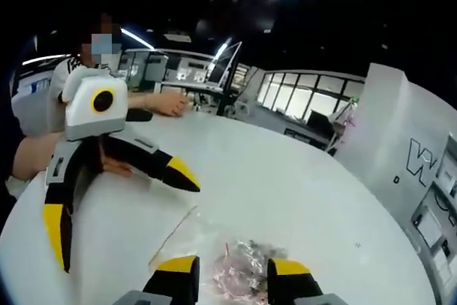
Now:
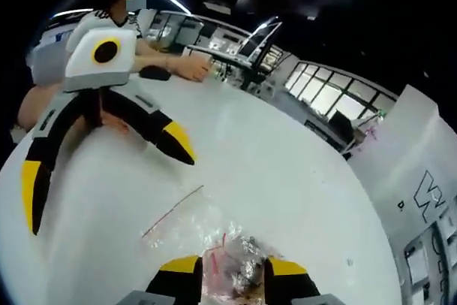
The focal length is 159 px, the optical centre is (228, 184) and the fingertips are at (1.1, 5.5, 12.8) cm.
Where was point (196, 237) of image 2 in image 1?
[202, 251]
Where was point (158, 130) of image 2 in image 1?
[162, 167]
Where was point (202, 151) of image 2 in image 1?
[200, 178]
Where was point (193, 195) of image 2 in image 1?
[191, 215]
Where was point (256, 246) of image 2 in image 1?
[259, 248]
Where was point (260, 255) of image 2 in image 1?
[264, 256]
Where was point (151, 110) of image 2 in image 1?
[152, 150]
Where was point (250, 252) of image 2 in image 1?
[255, 254]
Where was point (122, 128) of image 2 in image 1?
[124, 170]
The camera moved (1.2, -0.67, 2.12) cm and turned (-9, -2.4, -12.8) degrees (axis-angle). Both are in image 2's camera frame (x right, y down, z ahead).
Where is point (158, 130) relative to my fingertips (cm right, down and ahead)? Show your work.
Match in image 1: (162, 167)
Lens distortion: too large to triangulate
Estimated depth ≈ 13.8 cm
Right of the camera ≈ -6.8 cm
Down from the camera ≈ -5.3 cm
From the fingertips = (right, down, depth) - fingertips = (-6.8, -5.3, 13.8) - (1.1, 5.5, 12.8) = (-7.9, -10.8, 1.0) cm
Would closing now pinch that exact spot? no
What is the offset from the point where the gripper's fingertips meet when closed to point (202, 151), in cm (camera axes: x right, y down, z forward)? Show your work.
Match in image 1: (200, 178)
Lens distortion: small
With the camera's turn undone = (200, 178) rotated by (9, 2.4, 12.8) degrees = (211, 147)
Parallax in x = 211 - 202 = 9 px, too small to triangulate
Estimated depth ≈ 22.4 cm
Right of the camera ≈ -3.7 cm
Down from the camera ≈ -4.8 cm
From the fingertips = (right, down, depth) - fingertips = (-3.7, -4.8, 22.4) - (1.1, 5.5, 12.8) = (-4.8, -10.3, 9.6) cm
Would closing now pinch that exact spot? no
